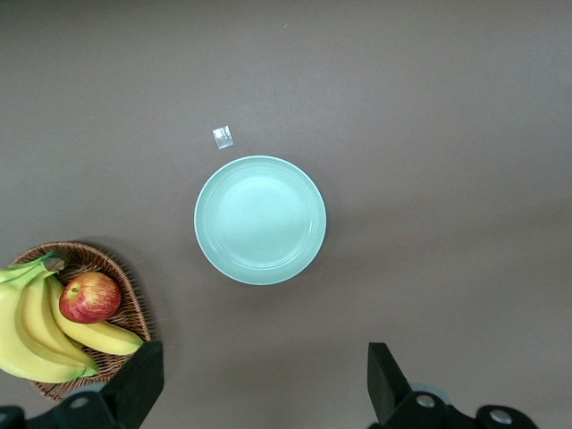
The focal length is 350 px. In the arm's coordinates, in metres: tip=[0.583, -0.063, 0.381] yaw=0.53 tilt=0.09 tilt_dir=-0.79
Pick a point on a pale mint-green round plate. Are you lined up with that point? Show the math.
Pale mint-green round plate: pixel (259, 210)
Where the gripper would land: (276, 214)
Error right in the image ≈ -0.025 m
Error up in the image ≈ 0.008 m
Image right, in the arm's axes = (cos(yaw), sin(yaw)) = (cos(0.53), sin(0.53)) = (0.863, 0.506)
Image up, in the arm's axes = (-sin(yaw), cos(yaw)) = (-0.506, 0.863)
Move = error right × image right + error up × image up = -0.025 × (0.863, 0.506) + 0.008 × (-0.506, 0.863) = (-0.026, -0.006) m
Goal = tip + move = (0.583, -0.063) + (-0.026, -0.006) = (0.557, -0.069) m
Distance to move = √((-0.026)² + (-0.006)²) = 0.027 m
Lined up (within 0.02 m)? 0.027 ≥ 0.02, so no
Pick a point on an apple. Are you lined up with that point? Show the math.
Apple: pixel (90, 298)
Where the gripper would land: (276, 214)
Error right in the image ≈ -0.263 m
Error up in the image ≈ -0.100 m
Image right, in the arm's axes = (cos(yaw), sin(yaw)) = (cos(0.53), sin(0.53)) = (0.863, 0.506)
Image up, in the arm's axes = (-sin(yaw), cos(yaw)) = (-0.506, 0.863)
Move = error right × image right + error up × image up = -0.263 × (0.863, 0.506) + (-0.100) × (-0.506, 0.863) = (-0.176, -0.219) m
Goal = tip + move = (0.583, -0.063) + (-0.176, -0.219) = (0.407, -0.282) m
Distance to move = √((-0.176)² + (-0.219)²) = 0.281 m
Lined up (within 0.02 m)? 0.281 ≥ 0.02, so no
